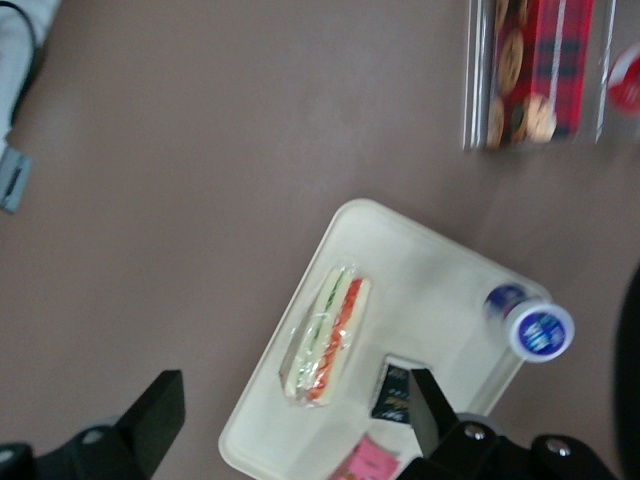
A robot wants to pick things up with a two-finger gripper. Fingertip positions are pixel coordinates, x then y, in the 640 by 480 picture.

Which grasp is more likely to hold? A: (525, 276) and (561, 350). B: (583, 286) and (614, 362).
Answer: A

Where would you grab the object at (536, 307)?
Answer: [[499, 349], [557, 293]]

